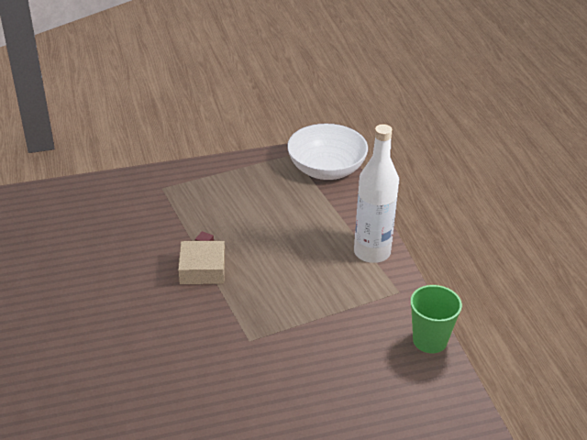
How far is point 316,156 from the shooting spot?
2163 mm

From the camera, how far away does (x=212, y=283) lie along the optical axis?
1833 millimetres

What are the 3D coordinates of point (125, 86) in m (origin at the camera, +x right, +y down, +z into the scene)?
(-0.700, -0.555, 3.869)

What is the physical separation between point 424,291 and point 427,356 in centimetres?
11.7

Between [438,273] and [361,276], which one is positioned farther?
[438,273]

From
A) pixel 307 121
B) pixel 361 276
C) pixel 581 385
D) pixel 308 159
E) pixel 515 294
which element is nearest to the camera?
pixel 361 276

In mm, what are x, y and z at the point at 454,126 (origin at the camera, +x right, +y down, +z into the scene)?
(637, -368, 3678)

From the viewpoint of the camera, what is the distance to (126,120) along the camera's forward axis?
3675mm

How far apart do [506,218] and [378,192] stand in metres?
1.58

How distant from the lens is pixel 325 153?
217.0 cm

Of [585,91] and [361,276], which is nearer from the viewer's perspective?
[361,276]

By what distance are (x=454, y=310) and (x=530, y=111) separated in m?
2.27

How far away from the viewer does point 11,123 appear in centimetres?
364.7

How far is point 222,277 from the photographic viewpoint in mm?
1823

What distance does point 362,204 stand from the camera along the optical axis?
1.81 m

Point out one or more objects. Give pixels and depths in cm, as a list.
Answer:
- bottle (376, 202): 179.0 cm
- bowl (327, 150): 217.3 cm

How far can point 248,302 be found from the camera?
1797 millimetres

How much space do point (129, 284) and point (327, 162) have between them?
1.880 ft
